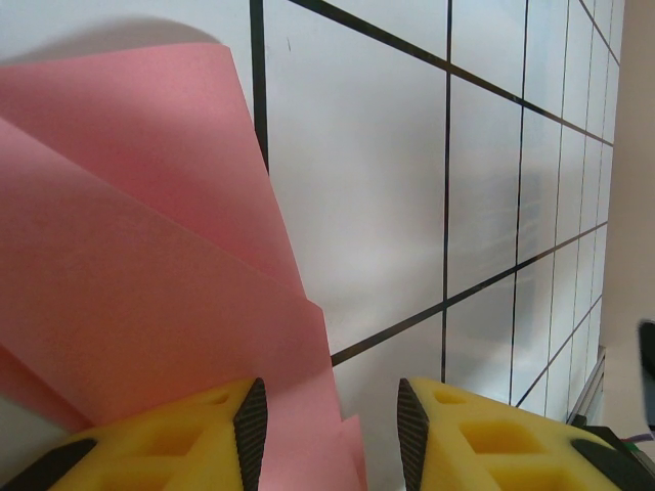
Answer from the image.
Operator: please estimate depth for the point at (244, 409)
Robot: Approximately 7.7 cm.
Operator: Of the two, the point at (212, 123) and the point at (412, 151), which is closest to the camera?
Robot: The point at (212, 123).
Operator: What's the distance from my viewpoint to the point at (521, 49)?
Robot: Approximately 22.9 cm.
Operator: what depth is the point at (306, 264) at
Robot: Approximately 11.1 cm.
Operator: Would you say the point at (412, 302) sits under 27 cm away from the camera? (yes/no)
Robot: Yes.
